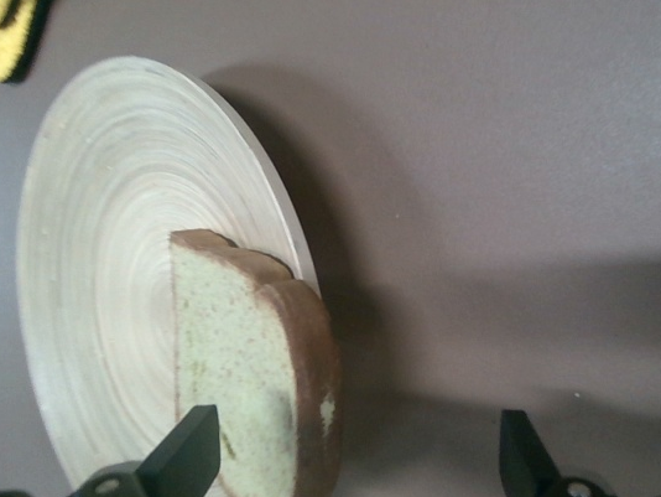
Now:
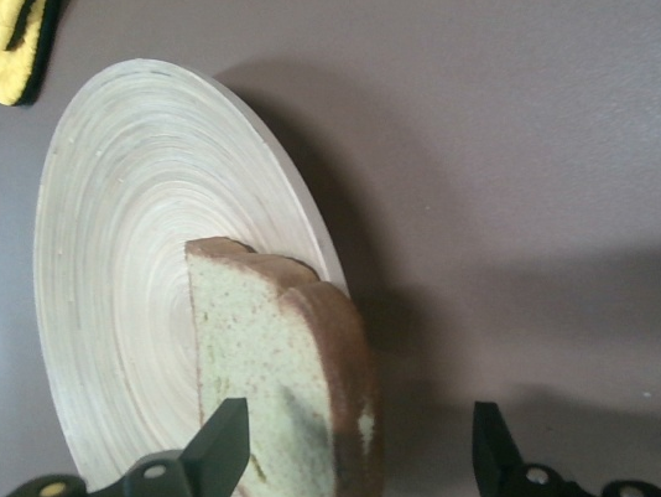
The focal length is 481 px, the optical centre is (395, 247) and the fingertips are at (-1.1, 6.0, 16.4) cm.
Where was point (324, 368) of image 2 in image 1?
[293, 358]
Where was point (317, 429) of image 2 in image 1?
[283, 412]
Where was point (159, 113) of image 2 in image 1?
[150, 108]
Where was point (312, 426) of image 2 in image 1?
[279, 409]
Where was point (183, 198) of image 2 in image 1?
[170, 190]
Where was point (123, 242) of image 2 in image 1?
[108, 226]
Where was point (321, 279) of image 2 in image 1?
[294, 277]
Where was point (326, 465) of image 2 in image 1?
[289, 444]
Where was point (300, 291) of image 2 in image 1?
[274, 288]
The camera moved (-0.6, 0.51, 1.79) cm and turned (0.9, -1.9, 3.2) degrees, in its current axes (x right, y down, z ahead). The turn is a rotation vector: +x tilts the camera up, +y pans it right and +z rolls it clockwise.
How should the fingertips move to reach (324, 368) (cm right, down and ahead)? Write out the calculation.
Same point in image 1: (293, 358)
Lens distortion: small
Corrected for the turn = (293, 358) rotated by (-0.9, 1.9, -3.2) degrees = (316, 370)
Shift in x = 316 - 324 = -8 px, too small to triangulate
Depth by eye ~ 15.4 cm
Right of the camera = (x - centre x) * depth / focal length = (324 - 395) * 15.4 / 481 = -2.3 cm
Down from the camera = (y - centre y) * depth / focal length = (368 - 247) * 15.4 / 481 = 3.9 cm
Offset = (right, down, depth) - fingertips = (-2.3, 3.9, 15.4) - (-1.1, 6.0, 16.4) = (-1.2, -2.1, -1.0) cm
Between the fingers? no
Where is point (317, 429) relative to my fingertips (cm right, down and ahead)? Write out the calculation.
Same point in image 1: (283, 412)
Lens distortion: small
Corrected for the turn = (283, 412) rotated by (-0.9, 1.9, -3.2) degrees = (309, 425)
Shift in x = 309 - 317 = -8 px, too small to triangulate
Depth by eye ~ 16.0 cm
Right of the camera = (x - centre x) * depth / focal length = (317 - 395) * 16.0 / 481 = -2.6 cm
Down from the camera = (y - centre y) * depth / focal length = (429 - 247) * 16.0 / 481 = 6.1 cm
Offset = (right, down, depth) - fingertips = (-2.6, 6.1, 16.0) - (-1.1, 6.0, 16.4) = (-1.5, 0.1, -0.4) cm
Between the fingers? yes
